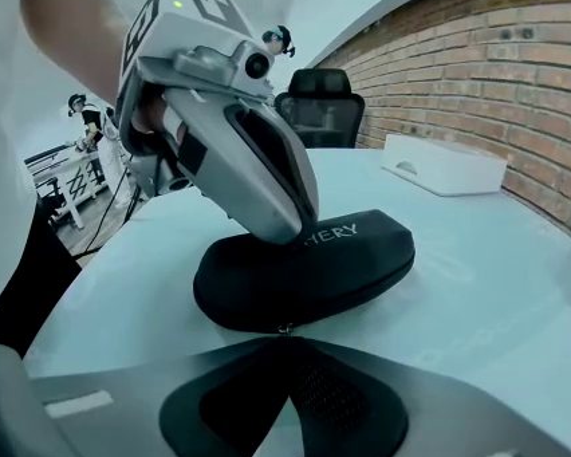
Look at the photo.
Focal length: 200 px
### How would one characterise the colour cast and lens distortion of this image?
A cool, bluish-green tint with wide-angle distortion.

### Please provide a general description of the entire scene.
A dark zippered case with pale lettering rests on a light-coloured tabletop, with a grey gripping device positioned directly above it and the camera's own gripper visible along the bottom edge. A white box, a black office chair and a brick wall appear beyond it. People wearing dark headgear are visible in the background.

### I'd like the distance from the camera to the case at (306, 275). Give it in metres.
About 0.10 m.

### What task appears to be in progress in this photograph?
A handheld gripping device appears to be handling a dark zippered case on a table.

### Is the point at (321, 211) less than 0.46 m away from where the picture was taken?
Yep.

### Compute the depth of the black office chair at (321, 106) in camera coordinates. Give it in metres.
About 1.09 m.

